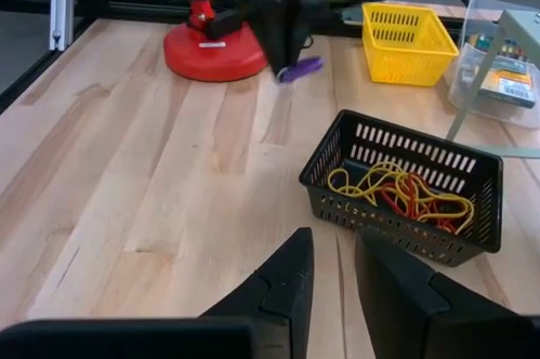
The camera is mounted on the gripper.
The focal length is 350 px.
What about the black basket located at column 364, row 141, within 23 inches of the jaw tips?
yes
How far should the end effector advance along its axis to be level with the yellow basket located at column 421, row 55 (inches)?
It's 15.0 inches.
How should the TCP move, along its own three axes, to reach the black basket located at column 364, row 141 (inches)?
Using the gripper's own axes, the move from the fingertips to the black basket located at column 364, row 141 is 1.8 inches to the right, 1.0 inches down and 9.8 inches forward.
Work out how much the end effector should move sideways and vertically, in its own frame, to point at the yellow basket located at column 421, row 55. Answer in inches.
The gripper should go 5.2 inches to the right and 2.1 inches up.
